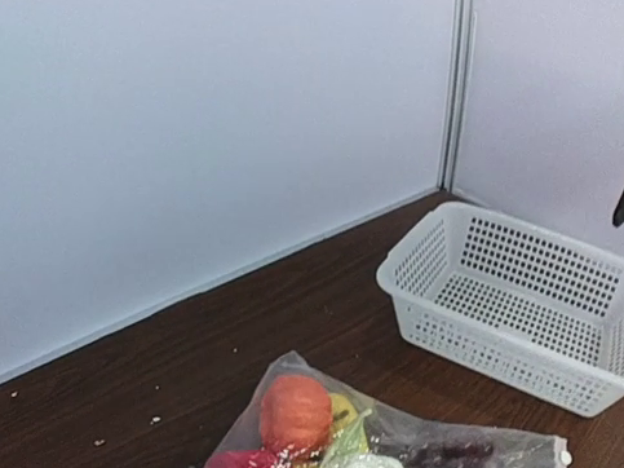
Of point (147, 404) and point (230, 309), which has the smaller depth?
A) point (147, 404) B) point (230, 309)
Answer: A
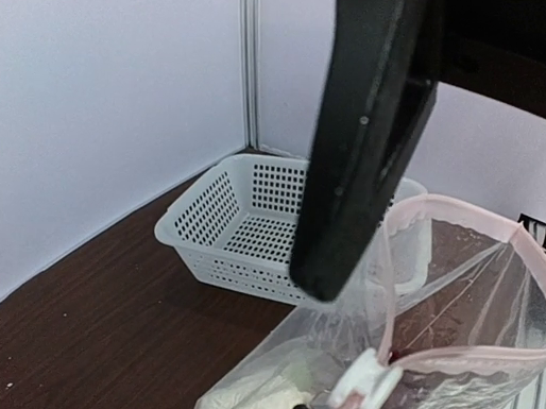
Of point (46, 71) and point (277, 14), which has the smaller depth?
A) point (277, 14) B) point (46, 71)
Answer: B
